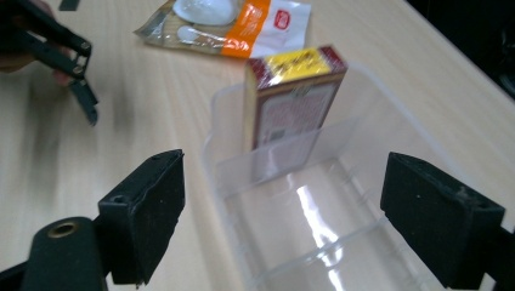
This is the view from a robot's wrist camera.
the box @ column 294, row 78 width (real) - 0.063 meters
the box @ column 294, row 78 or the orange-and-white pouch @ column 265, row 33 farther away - The orange-and-white pouch
